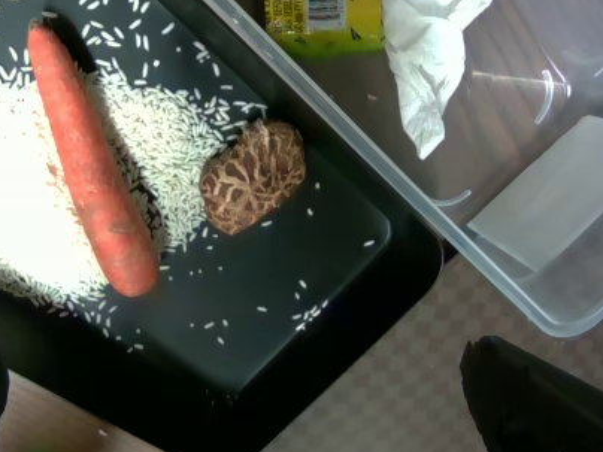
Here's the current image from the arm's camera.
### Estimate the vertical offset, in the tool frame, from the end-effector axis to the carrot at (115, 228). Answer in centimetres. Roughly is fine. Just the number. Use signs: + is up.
-4

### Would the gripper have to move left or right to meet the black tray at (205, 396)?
left

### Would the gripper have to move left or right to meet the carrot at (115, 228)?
left

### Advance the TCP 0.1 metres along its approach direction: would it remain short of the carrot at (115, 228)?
yes

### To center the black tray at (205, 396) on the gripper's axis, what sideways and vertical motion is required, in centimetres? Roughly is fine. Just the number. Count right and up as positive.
[-2, -18]

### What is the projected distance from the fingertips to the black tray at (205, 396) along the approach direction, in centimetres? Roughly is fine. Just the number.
15

